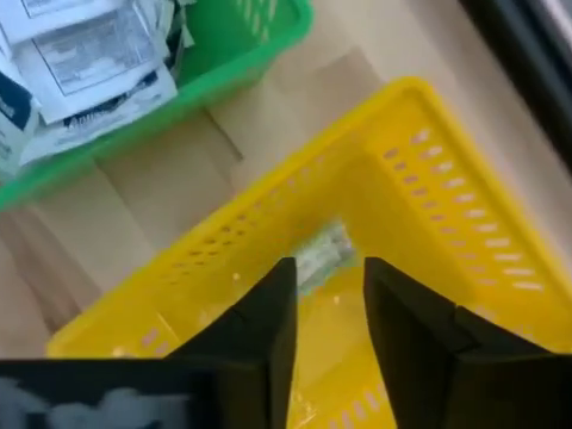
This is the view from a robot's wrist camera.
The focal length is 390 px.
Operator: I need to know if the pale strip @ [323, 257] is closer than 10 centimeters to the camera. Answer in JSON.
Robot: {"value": false}
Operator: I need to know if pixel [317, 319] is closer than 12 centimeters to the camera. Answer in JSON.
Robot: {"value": false}
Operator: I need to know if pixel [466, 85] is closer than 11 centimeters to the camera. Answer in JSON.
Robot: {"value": false}
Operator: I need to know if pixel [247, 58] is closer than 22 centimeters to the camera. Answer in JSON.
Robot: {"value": true}
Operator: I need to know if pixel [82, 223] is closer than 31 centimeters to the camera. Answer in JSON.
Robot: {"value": true}
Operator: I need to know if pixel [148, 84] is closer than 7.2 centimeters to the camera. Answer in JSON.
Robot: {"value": false}
